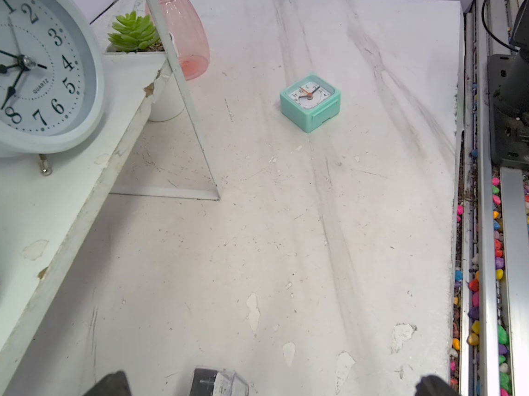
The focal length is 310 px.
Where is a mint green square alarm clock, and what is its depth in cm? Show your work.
Position in the image: (312, 98)
Endpoints: (288, 117), (333, 86)
Apparent span = sqrt((333 - 288)^2 + (117 - 86)^2) = 55 px
Real span ≈ 7.1 cm
Depth = focal length * real span / apparent span = 310 * 7.1 / 55 = 40.0 cm
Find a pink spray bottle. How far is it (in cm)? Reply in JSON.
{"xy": [182, 19], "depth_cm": 46.2}
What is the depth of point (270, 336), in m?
0.279
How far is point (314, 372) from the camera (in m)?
0.260
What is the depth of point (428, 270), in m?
0.297
